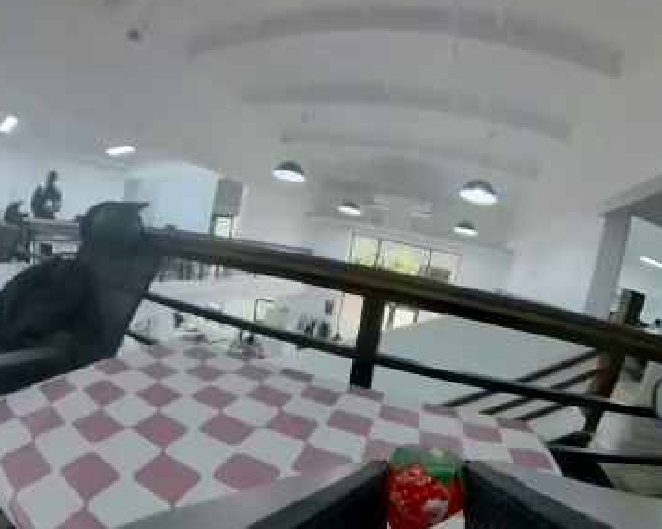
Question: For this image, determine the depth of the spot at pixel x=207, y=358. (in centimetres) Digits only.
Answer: 69.7

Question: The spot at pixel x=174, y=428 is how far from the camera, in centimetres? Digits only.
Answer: 40.8

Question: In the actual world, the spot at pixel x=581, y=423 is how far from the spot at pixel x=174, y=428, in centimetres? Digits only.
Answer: 268.4

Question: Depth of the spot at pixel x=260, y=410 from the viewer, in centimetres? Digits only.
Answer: 49.4

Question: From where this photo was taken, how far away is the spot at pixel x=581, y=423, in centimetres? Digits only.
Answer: 140.6

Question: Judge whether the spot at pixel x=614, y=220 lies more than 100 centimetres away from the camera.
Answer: yes

